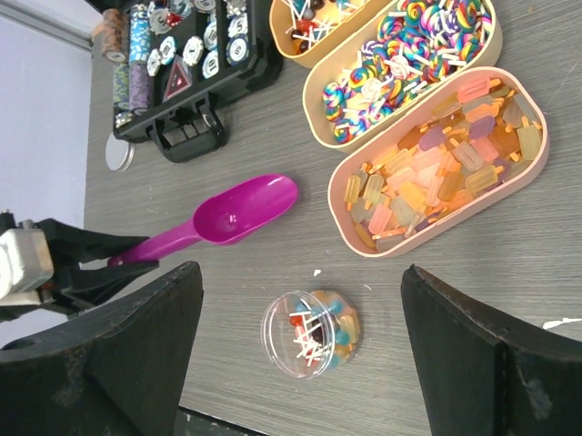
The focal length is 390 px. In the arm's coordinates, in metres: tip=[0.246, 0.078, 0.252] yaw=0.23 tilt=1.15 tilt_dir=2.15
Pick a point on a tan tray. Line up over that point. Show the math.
Tan tray: pixel (341, 59)
Spot straight below the gripper: (472, 279)
Error right in the picture ≈ -0.107 m
Error up in the picture ≈ 0.228 m
Picture right, in the arm's axes = (cos(yaw), sin(yaw)) = (cos(0.23), sin(0.23)) = (0.974, 0.228)
Picture up, in the arm's axes = (-sin(yaw), cos(yaw)) = (-0.228, 0.974)
Move = error right × picture right + error up × picture up = -0.107 × (0.974, 0.228) + 0.228 × (-0.228, 0.974) = (-0.156, 0.198) m
New position = tip + move = (0.246, 0.078) + (-0.156, 0.198) = (0.090, 0.276) m
Length of the move = √((-0.156)² + 0.198²) = 0.252 m
Already lined up (within 0.02 m)? 0.252 ≥ 0.02, so no
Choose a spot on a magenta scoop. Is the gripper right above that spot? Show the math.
Magenta scoop: pixel (247, 206)
Spot straight below the gripper: (472, 279)
Error right in the picture ≈ -0.234 m
Error up in the picture ≈ 0.086 m
Picture right, in the arm's axes = (cos(yaw), sin(yaw)) = (cos(0.23), sin(0.23)) = (0.974, 0.228)
Picture up, in the arm's axes = (-sin(yaw), cos(yaw)) = (-0.228, 0.974)
Move = error right × picture right + error up × picture up = -0.234 × (0.974, 0.228) + 0.086 × (-0.228, 0.974) = (-0.248, 0.030) m
New position = tip + move = (0.246, 0.078) + (-0.248, 0.030) = (-0.002, 0.108) m
Length of the move = √((-0.248)² + 0.030²) = 0.250 m
Lined up (within 0.02 m)? 0.250 ≥ 0.02, so no
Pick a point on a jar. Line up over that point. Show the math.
Jar: pixel (309, 335)
Spot straight below the gripper: (472, 279)
Error right in the picture ≈ -0.161 m
Error up in the picture ≈ -0.057 m
Picture right, in the arm's axes = (cos(yaw), sin(yaw)) = (cos(0.23), sin(0.23)) = (0.974, 0.228)
Picture up, in the arm's axes = (-sin(yaw), cos(yaw)) = (-0.228, 0.974)
Move = error right × picture right + error up × picture up = -0.161 × (0.974, 0.228) + (-0.057) × (-0.228, 0.974) = (-0.144, -0.092) m
New position = tip + move = (0.246, 0.078) + (-0.144, -0.092) = (0.102, -0.014) m
Length of the move = √((-0.144)² + (-0.092)²) = 0.171 m
Already lined up (within 0.02 m)? 0.171 ≥ 0.02, so no
